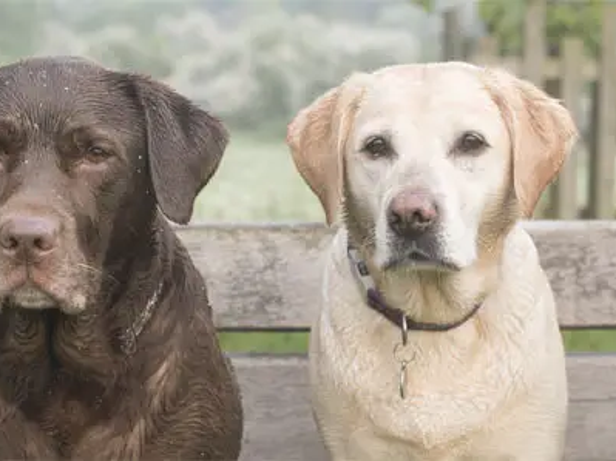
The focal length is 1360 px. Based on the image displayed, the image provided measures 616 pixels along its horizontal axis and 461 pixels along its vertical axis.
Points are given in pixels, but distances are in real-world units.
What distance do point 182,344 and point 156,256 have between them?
0.21 metres

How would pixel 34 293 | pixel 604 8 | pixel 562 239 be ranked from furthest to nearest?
pixel 604 8 > pixel 562 239 > pixel 34 293

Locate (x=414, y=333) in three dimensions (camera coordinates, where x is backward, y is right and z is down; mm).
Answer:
(-3166, 248, 241)

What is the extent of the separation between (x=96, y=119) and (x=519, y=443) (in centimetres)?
120

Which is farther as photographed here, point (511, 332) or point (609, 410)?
point (609, 410)

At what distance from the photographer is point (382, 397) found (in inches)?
123

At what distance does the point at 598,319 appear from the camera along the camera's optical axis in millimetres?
3871

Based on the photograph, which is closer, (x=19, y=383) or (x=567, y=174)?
(x=19, y=383)

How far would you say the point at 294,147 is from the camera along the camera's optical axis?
3149 millimetres

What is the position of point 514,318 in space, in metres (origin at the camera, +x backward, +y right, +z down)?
(-3.15, 0.48, 0.20)

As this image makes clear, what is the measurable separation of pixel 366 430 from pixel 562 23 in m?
4.85

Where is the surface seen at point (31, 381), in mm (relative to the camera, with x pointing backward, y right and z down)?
(-3062, -607, 334)

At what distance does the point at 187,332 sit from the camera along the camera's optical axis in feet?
10.1

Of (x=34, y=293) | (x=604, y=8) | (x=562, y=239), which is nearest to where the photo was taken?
(x=34, y=293)

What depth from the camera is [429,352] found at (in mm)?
3152

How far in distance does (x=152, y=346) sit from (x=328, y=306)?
1.46ft

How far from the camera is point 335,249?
334 cm

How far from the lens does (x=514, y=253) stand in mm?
3220

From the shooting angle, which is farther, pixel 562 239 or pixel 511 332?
pixel 562 239

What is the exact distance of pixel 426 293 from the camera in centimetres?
316

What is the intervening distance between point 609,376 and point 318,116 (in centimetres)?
131

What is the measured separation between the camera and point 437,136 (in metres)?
2.96

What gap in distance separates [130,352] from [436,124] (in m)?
0.84
